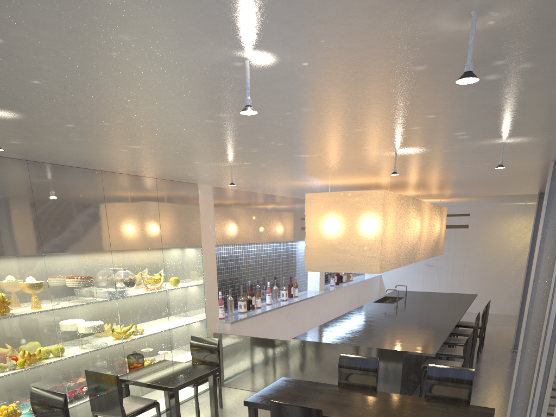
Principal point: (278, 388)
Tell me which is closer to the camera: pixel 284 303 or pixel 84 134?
pixel 84 134

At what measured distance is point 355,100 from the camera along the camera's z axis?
3.08 ft

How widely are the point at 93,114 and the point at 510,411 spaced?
2027 millimetres

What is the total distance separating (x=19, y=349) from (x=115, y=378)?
0.36 m

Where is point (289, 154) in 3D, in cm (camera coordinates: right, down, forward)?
(4, -83, 159)

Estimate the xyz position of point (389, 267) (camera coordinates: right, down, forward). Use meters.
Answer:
(0.65, -0.69, 2.58)

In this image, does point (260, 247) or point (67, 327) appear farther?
point (260, 247)

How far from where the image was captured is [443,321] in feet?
10.2

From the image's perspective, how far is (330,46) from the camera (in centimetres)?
67

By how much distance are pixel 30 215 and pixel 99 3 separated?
1.38 m

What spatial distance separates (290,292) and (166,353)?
1.70 meters

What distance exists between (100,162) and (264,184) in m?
1.08

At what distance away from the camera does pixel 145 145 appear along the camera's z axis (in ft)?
4.58

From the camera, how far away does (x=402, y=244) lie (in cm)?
278

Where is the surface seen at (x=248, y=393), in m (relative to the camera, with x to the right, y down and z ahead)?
(-0.18, 0.04, 2.83)

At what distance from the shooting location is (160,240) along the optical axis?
2324 mm

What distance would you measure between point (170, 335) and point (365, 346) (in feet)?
3.55

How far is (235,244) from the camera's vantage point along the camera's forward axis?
10.4ft

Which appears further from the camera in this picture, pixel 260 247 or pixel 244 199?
pixel 260 247

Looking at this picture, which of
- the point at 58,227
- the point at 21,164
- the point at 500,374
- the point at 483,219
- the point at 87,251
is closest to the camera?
the point at 21,164

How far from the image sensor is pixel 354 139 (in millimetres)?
1346

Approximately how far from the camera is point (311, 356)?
8.53ft

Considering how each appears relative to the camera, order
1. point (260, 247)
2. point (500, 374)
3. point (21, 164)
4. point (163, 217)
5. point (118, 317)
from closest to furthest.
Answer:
point (21, 164)
point (118, 317)
point (163, 217)
point (500, 374)
point (260, 247)
